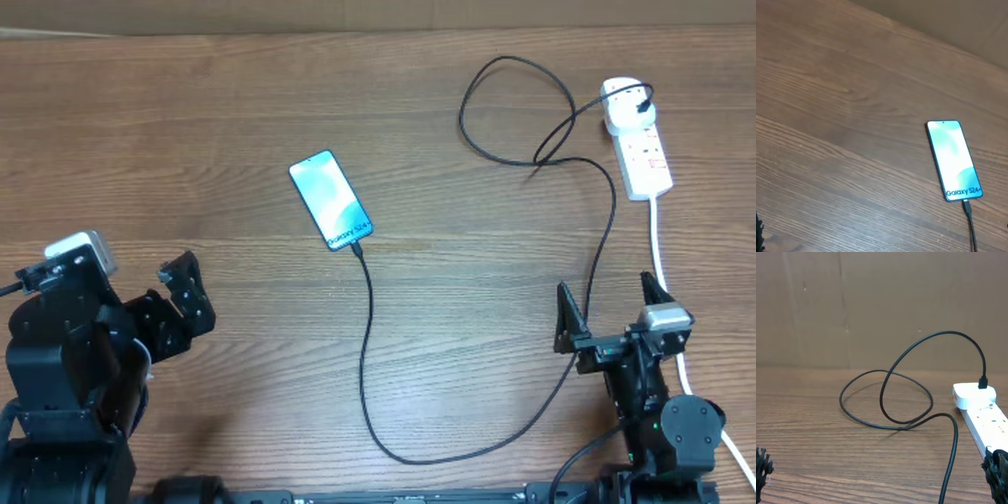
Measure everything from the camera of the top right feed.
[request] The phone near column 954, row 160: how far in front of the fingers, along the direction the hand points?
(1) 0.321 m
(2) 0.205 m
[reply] (1) 0.321 m
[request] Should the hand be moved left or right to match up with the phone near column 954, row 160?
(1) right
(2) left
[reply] (1) right
